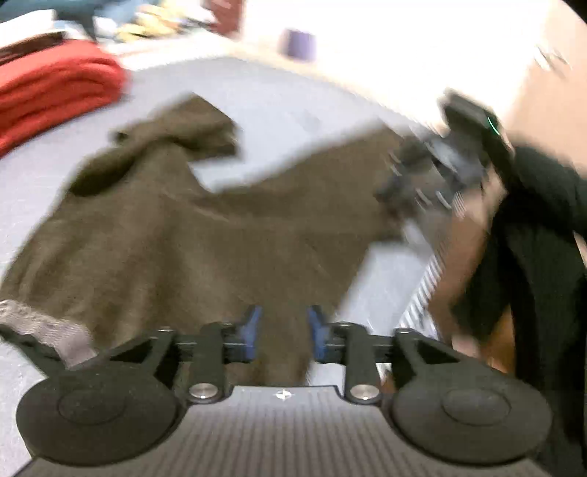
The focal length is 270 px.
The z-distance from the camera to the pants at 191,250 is 29 centimetres.
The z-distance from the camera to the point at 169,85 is 84 centimetres.
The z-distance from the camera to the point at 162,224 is 30 centimetres.
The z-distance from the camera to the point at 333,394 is 6 centimetres.
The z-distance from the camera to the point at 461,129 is 29 centimetres.
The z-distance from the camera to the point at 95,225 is 30 centimetres.
